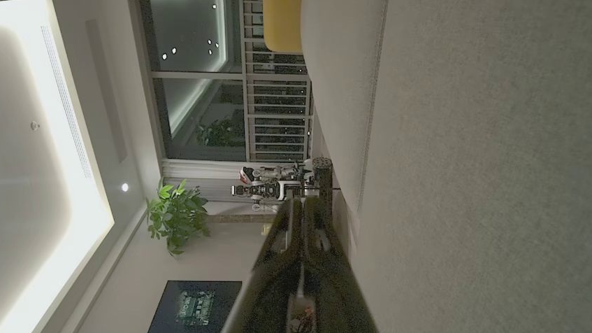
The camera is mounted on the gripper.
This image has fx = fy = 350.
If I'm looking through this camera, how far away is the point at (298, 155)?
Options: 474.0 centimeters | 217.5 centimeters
474.0 centimeters
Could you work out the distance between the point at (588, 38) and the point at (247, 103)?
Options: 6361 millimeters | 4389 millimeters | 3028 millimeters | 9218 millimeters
4389 millimeters
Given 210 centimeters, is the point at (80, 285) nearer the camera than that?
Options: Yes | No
No
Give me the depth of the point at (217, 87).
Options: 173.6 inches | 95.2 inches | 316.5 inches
173.6 inches
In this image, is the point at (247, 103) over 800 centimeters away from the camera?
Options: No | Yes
No
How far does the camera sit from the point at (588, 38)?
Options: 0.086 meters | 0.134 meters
0.134 meters
